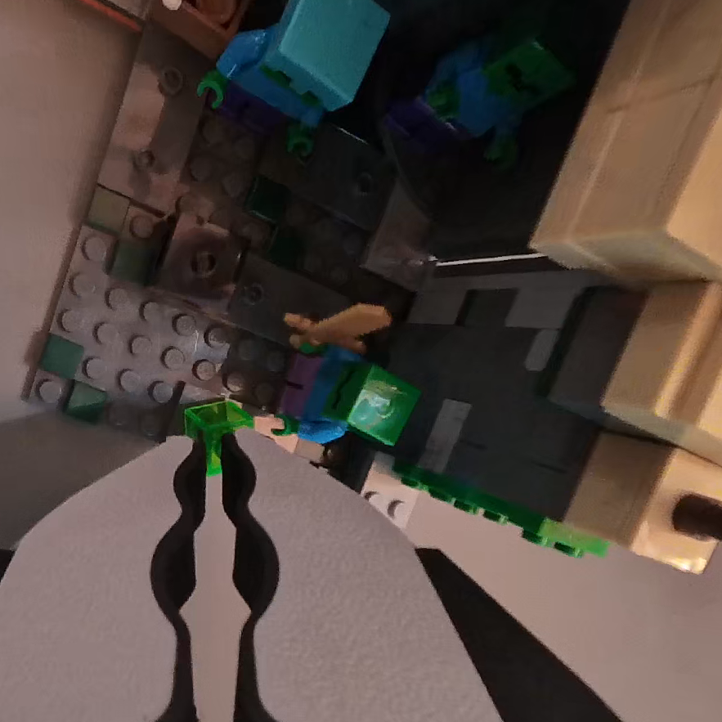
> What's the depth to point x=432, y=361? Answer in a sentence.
Relative to the camera, point x=432, y=361 sits at a depth of 15.8 cm.
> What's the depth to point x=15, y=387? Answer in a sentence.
Relative to the camera, point x=15, y=387 sits at a depth of 13.6 cm.
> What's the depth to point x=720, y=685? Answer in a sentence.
Relative to the camera, point x=720, y=685 sits at a depth of 26.3 cm.
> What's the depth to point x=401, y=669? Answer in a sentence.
Relative to the camera, point x=401, y=669 sits at a depth of 7.4 cm.
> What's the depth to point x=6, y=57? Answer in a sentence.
Relative to the camera, point x=6, y=57 sits at a depth of 13.3 cm.
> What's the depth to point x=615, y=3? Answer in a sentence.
Relative to the camera, point x=615, y=3 sits at a depth of 13.1 cm.
